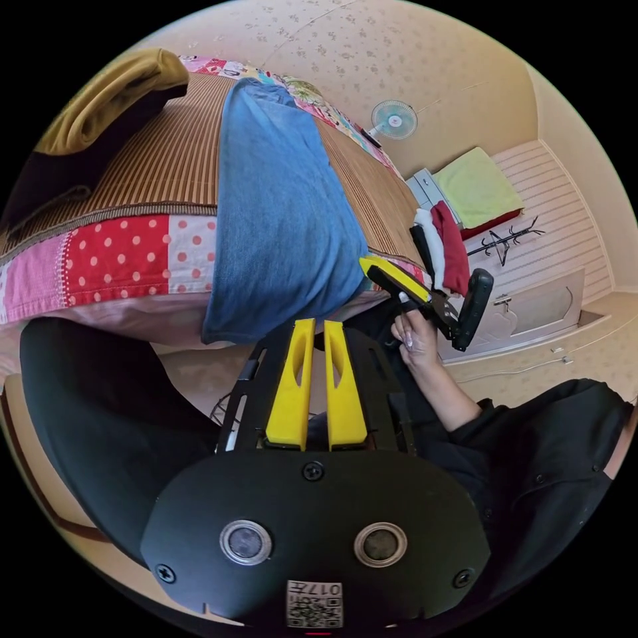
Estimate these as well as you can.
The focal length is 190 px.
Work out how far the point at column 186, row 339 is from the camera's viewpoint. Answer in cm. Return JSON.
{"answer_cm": 28.6}
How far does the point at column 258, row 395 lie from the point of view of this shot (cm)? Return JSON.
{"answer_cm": 7.4}
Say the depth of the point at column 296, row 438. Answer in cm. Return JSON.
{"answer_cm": 6.0}
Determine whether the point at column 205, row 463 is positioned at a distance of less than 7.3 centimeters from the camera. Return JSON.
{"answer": true}
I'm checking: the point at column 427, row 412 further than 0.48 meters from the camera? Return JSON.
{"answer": false}
